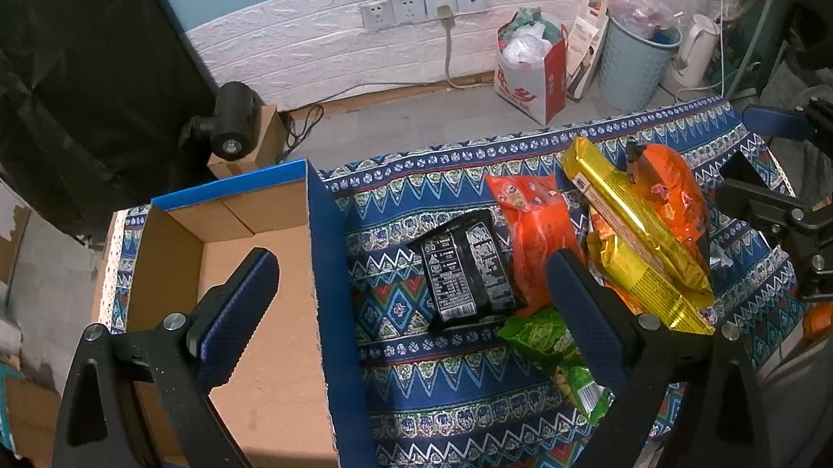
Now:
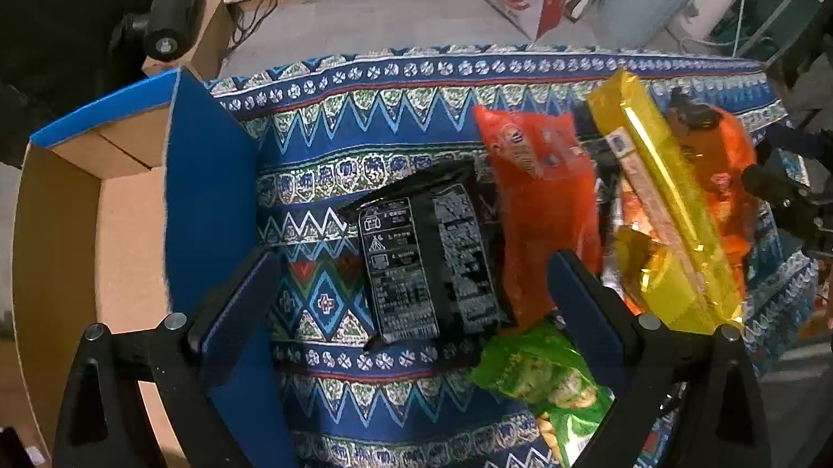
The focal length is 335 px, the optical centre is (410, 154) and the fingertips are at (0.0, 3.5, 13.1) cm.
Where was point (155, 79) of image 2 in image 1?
[282, 165]
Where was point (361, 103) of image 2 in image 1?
[415, 183]
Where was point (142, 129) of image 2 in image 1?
[260, 202]
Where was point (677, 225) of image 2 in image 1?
[629, 226]
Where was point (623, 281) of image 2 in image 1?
[598, 269]
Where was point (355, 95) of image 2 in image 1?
[410, 178]
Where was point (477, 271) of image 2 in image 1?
[496, 270]
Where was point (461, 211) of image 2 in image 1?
[483, 237]
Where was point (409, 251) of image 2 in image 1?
[453, 262]
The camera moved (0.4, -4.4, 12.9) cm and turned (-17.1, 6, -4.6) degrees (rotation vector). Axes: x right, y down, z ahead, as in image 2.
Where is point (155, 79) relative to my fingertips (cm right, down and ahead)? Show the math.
Match in image 1: (282, 165)
Lens distortion: too large to triangulate
Estimated depth ≈ 15.2 cm
Right of the camera ≈ -15.1 cm
Down from the camera ≈ -4.4 cm
Offset = (right, down, depth) - fingertips = (-15.1, -4.4, 15.2) - (0.0, 3.5, 13.1) = (-15.1, -7.9, 2.1) cm
Would closing now pinch that exact spot? no
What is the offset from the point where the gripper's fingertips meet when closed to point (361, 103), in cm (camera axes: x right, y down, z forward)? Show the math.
Match in image 1: (415, 183)
Lens distortion: small
With the camera's turn undone = (415, 183) rotated by (17.1, -6, 4.6) degrees = (381, 81)
Shift in y = 81 - 103 = -22 px
Pixels from centre = 81 - 154 = -73 px
Depth = (focal length × move down - pixels from centre × move ahead) / shift = (335 × (-4.4) - (-73) × 12.9) / (-22) = (-1474 - (-941.7)) / (-22) = -532.3 / (-22) = 24.2 cm
Right of the camera = (x - centre x) × depth / focal length = (361 - 410) × 24.2 / 335 = -3.5 cm
Down from the camera = (y - centre y) × depth / focal length = (103 - 154) × 24.2 / 335 = -3.7 cm
Offset = (right, down, depth) - fingertips = (-3.5, -3.7, 24.2) - (0.0, 3.5, 13.1) = (-3.5, -7.2, 11.1) cm
Would closing now pinch that exact spot? no
